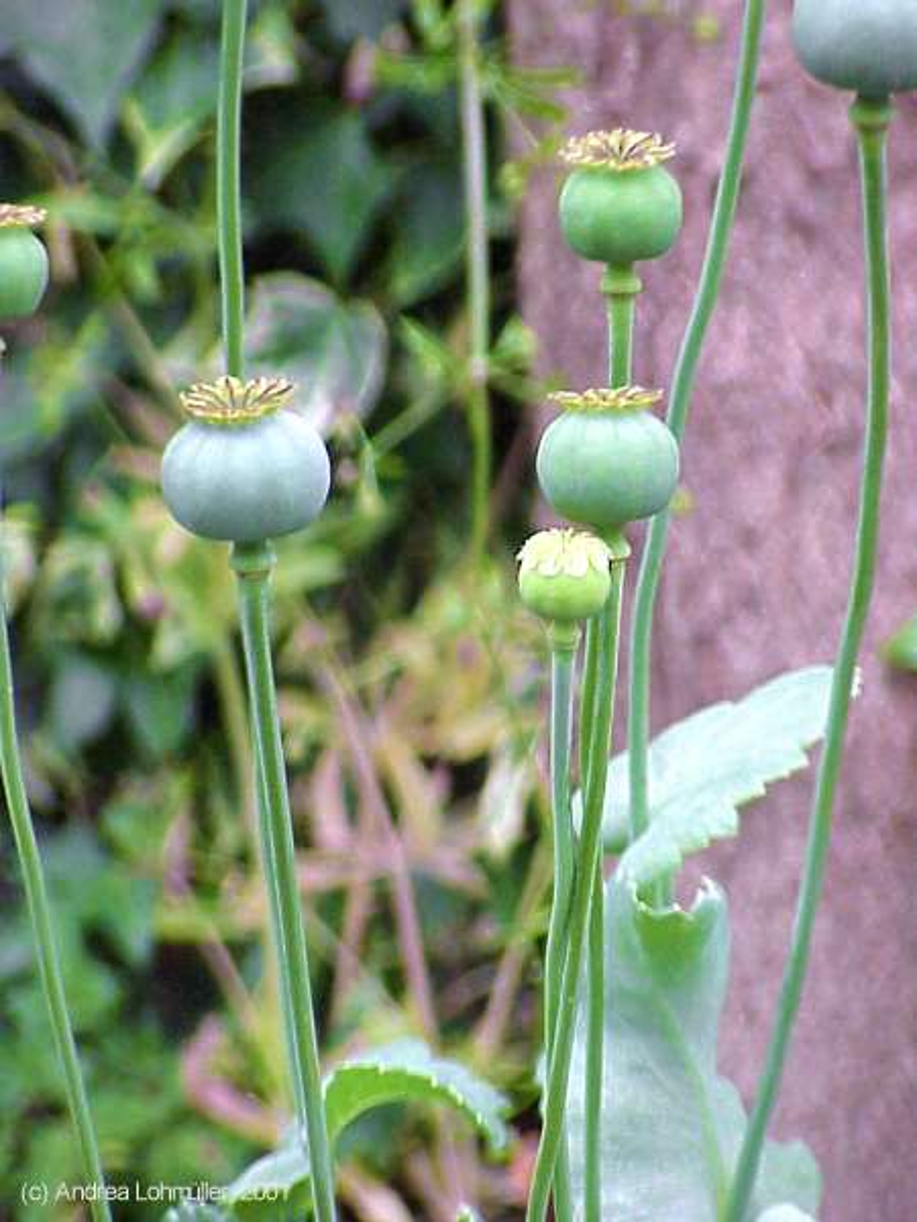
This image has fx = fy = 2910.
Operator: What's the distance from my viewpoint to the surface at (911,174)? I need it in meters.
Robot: About 1.113m from the camera.
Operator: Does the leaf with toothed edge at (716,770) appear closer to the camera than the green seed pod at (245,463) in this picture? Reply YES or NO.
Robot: NO
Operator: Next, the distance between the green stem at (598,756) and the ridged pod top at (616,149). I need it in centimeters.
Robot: 15.3cm or so.
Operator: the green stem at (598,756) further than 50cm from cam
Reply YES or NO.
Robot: YES
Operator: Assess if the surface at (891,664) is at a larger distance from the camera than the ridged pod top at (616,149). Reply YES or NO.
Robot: YES
